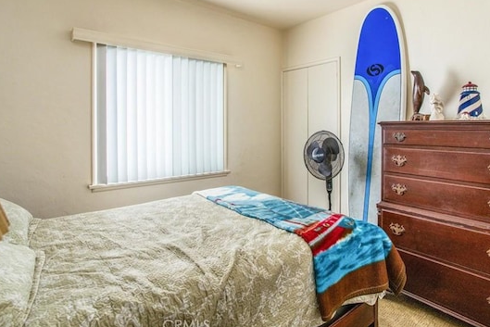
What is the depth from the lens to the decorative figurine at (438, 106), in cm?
219.7
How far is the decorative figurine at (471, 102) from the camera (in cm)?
204.5
